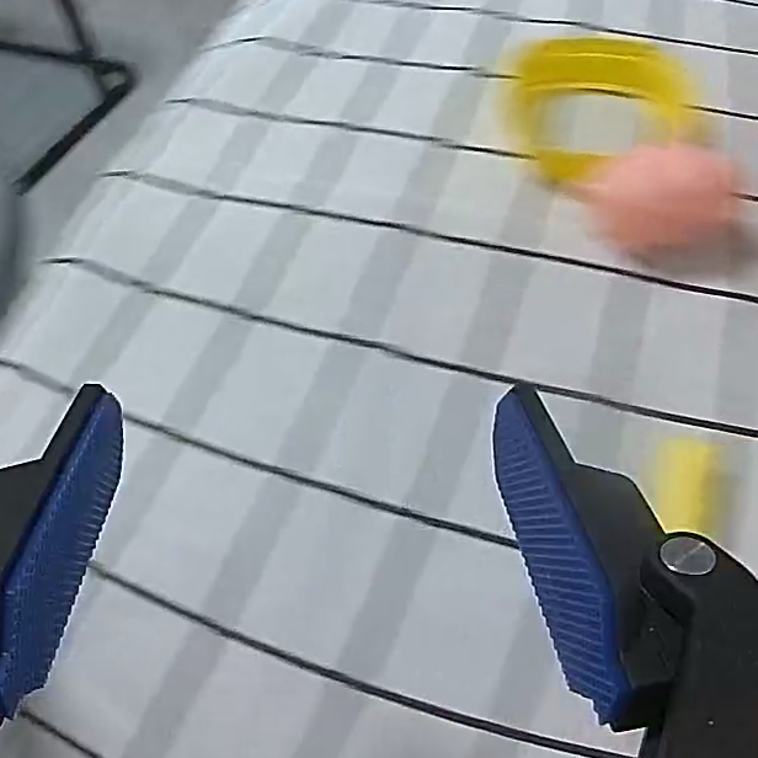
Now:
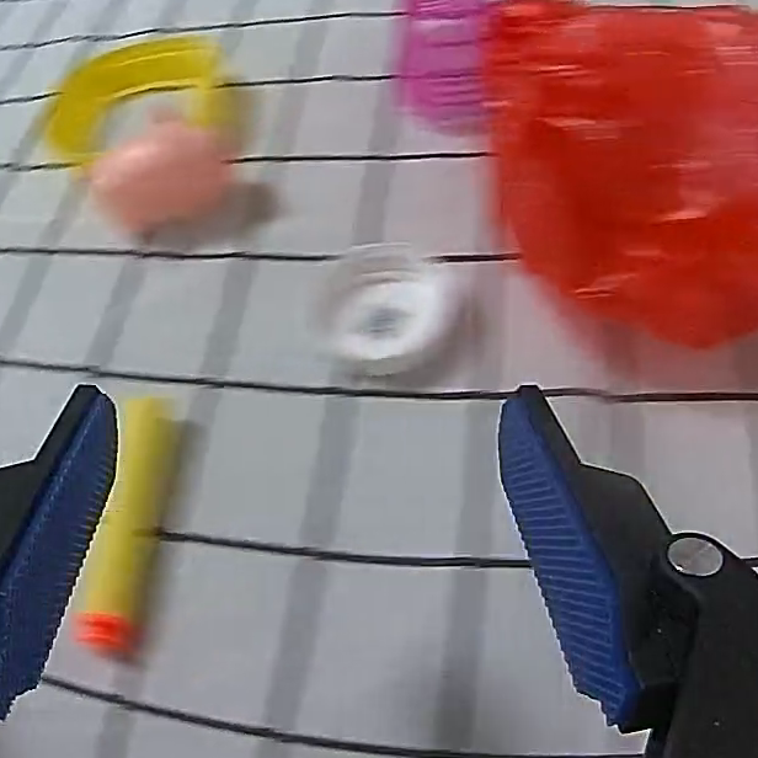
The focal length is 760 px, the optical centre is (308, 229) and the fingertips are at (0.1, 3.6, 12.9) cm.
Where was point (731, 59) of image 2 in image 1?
out of view
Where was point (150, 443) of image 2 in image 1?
[700, 491]
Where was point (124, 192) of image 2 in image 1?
[645, 210]
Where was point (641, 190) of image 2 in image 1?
out of view
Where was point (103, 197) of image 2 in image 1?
[591, 205]
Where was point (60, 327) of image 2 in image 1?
[550, 344]
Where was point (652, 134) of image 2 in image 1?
out of view
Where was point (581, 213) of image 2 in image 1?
out of view
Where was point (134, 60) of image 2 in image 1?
[580, 55]
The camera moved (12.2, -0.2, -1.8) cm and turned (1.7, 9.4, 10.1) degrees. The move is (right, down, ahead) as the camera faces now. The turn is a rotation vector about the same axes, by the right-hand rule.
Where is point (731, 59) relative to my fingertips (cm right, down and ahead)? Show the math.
Same point in image 1: out of view, so can't triangulate
Depth ~ 15.1 cm
Right of the camera ~ 9.7 cm
Down from the camera ~ -3.9 cm
Offset = (right, down, depth) - fingertips = (9.7, -3.9, 15.1) - (0.1, 3.6, 12.9) = (9.6, -7.5, 2.2) cm
If I closed now, would that point be between the fingertips? no
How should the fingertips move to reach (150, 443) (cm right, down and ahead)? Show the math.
Same point in image 1: (700, 491)
Lens distortion: too large to triangulate
Depth ~ 19.2 cm
Right of the camera ~ -4.2 cm
Down from the camera ~ 5.7 cm
Offset = (right, down, depth) - fingertips = (-4.2, 5.7, 19.2) - (0.1, 3.6, 12.9) = (-4.3, 2.1, 6.3) cm
If I closed now, would that point be between the fingertips? no
